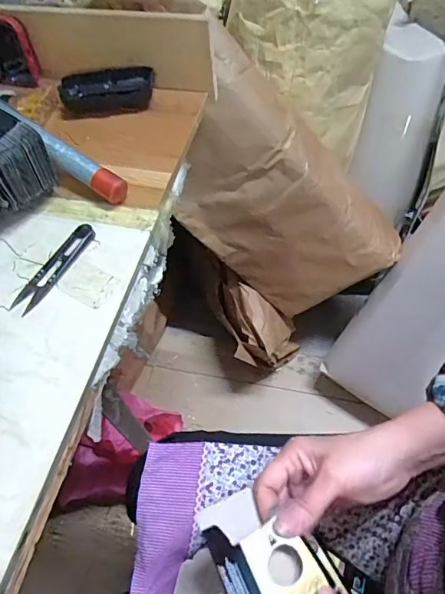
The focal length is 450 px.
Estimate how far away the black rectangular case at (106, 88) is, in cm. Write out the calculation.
Opposite edges: (58, 95), (154, 84)
Real size ~ 11.5 cm
Size in pixels = sqrt((154 - 58)**2 + (95 - 84)**2) = 97 px
Depth = focal length * real size / size in pixels = 450 * 11.5 / 97 = 53.4 cm
